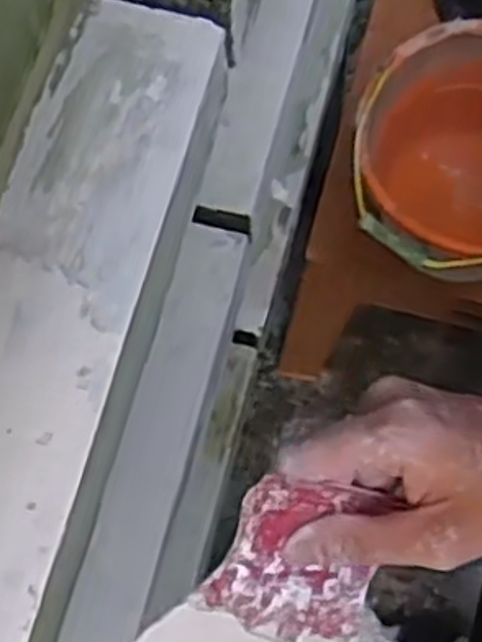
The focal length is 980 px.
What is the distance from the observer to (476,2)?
1220mm

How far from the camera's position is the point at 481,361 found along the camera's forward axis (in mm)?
1627

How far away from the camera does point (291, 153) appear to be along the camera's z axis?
1.15 meters

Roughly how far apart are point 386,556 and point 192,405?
1.285 ft

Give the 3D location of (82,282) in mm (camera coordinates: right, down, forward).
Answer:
(-80, -20, 502)

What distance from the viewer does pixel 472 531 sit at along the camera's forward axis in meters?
0.38

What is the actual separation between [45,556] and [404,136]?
0.79m

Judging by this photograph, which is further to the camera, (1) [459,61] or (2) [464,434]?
(1) [459,61]

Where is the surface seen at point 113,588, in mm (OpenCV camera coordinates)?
(-91, 193, 721)

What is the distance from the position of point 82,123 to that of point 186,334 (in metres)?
0.28

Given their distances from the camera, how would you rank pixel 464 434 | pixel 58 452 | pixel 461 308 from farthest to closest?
pixel 461 308
pixel 58 452
pixel 464 434

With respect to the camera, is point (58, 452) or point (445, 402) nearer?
point (445, 402)

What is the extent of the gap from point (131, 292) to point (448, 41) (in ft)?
2.23

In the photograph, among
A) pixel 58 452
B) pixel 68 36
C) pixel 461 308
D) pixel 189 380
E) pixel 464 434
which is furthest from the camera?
pixel 461 308

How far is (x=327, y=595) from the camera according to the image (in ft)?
1.38

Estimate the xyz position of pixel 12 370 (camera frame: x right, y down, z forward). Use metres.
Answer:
(-0.111, 0.024, 0.486)

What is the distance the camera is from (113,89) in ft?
1.77

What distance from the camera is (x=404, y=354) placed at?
5.320ft

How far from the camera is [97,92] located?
0.54 meters

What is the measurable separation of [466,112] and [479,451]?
2.652 ft

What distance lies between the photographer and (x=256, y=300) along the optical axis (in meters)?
1.08

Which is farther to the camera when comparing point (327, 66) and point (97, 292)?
point (327, 66)

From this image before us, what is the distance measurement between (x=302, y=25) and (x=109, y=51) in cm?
38.9
